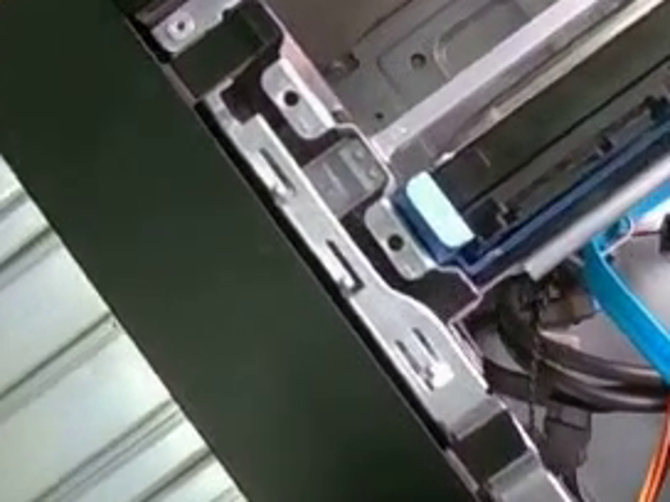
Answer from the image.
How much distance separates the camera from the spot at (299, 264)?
Close to 7.3 in.
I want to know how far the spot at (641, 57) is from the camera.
Its depth is about 7.7 in.
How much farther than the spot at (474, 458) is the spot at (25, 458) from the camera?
The spot at (25, 458) is farther by 7.7 in.
